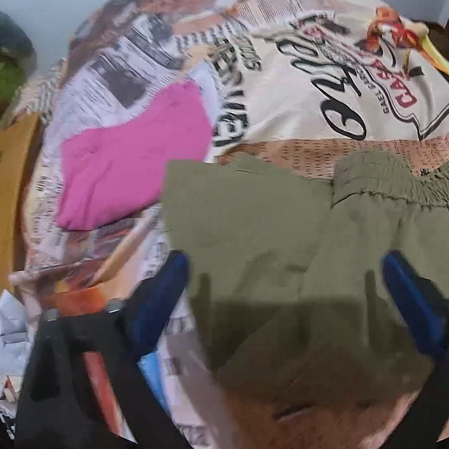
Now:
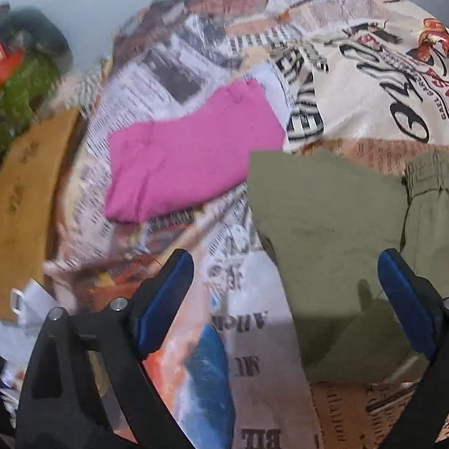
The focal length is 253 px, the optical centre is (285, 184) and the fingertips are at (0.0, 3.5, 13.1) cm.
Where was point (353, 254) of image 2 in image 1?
[267, 262]
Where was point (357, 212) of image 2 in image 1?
[269, 220]
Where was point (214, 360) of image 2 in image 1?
[149, 360]
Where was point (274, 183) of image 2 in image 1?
[187, 192]
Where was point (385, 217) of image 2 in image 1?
[304, 225]
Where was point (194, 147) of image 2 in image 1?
[134, 153]
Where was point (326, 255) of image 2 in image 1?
[237, 263]
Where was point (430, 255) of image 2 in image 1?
[349, 265]
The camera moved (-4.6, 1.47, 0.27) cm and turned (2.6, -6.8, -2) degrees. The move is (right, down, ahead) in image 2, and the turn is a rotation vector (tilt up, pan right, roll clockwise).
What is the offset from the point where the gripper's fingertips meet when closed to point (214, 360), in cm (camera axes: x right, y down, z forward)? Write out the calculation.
In image 1: (149, 360)
Lens distortion: too large to triangulate
Estimated depth ~ 15.2 cm
Right of the camera ~ -5.4 cm
Down from the camera ~ 13.4 cm
Offset = (right, down, depth) - fingertips = (-5.4, 13.4, 15.2) - (0.0, 3.5, 13.1) = (-5.4, 9.9, 2.1) cm
Between the fingers? no
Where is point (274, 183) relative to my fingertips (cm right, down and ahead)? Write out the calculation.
In image 1: (187, 192)
Lens distortion: too large to triangulate
Estimated depth ~ 19.4 cm
Right of the camera = (x - centre x) * depth / focal length = (274 - 285) * 19.4 / 253 = -0.8 cm
Down from the camera = (y - centre y) * depth / focal length = (183 - 184) * 19.4 / 253 = -0.1 cm
Offset = (right, down, depth) - fingertips = (-0.8, -0.1, 19.4) - (0.0, 3.5, 13.1) = (-0.8, -3.6, 6.3) cm
Between the fingers? no
